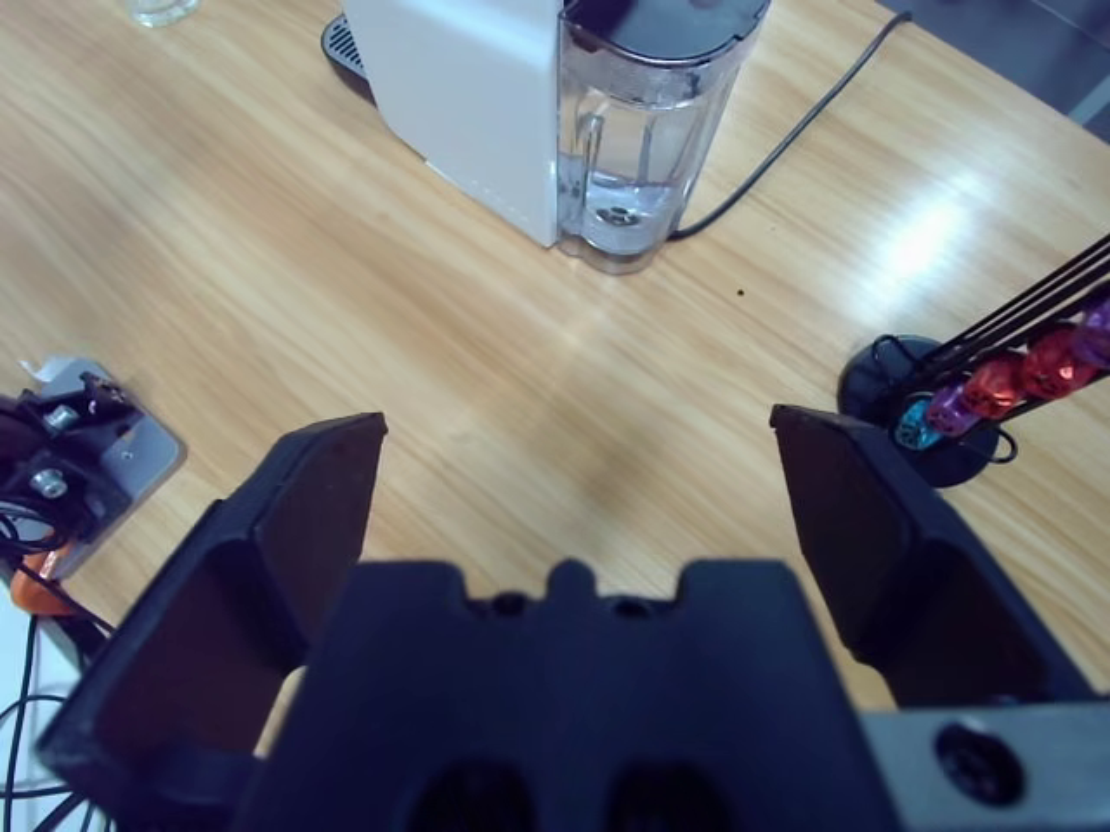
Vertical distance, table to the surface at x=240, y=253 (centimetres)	0
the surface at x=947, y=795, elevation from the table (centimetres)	29
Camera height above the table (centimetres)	33
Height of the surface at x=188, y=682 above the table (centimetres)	26
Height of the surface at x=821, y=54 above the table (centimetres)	0
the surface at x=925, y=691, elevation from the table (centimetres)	25
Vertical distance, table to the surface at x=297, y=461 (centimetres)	25
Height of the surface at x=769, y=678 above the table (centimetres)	28
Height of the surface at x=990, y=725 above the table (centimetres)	28
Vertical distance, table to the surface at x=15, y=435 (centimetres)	6
